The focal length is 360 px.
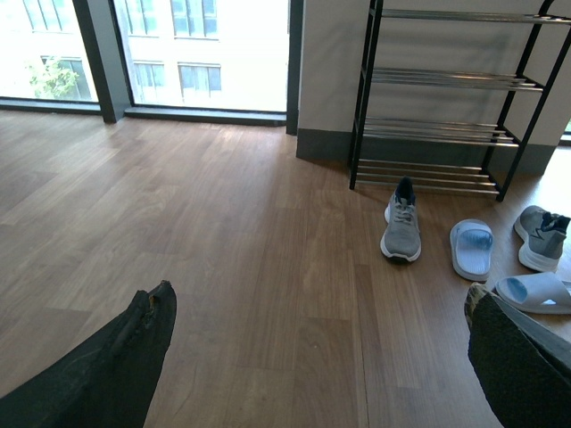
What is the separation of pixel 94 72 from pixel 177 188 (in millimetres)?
940

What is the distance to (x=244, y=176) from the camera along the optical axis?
4.063ft

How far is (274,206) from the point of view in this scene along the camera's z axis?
1.08 meters

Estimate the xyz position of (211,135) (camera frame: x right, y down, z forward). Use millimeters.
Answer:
(-324, -367, 1571)

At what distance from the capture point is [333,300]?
0.77m

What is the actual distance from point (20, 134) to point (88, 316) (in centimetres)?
131.3

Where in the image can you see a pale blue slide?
(472, 249)

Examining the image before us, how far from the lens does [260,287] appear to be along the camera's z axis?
2.622 feet

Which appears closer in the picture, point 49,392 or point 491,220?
point 49,392

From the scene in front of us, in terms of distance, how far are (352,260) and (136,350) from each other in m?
0.82

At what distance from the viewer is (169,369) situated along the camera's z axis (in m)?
0.63

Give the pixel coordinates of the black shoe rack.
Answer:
(446, 134)

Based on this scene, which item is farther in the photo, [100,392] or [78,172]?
[78,172]

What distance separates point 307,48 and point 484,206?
75.1 cm

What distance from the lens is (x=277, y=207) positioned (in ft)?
3.52

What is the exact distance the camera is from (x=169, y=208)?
1071 mm

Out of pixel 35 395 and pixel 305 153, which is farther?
pixel 305 153

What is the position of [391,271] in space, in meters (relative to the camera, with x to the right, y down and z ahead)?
(0.250, 0.124, 0.841)

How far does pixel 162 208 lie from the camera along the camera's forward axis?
1.07m
